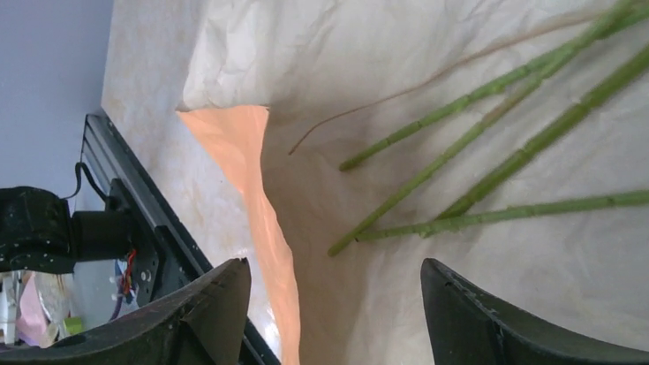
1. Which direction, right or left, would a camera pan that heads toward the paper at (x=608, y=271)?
Right
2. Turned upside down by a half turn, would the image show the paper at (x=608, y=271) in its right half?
No
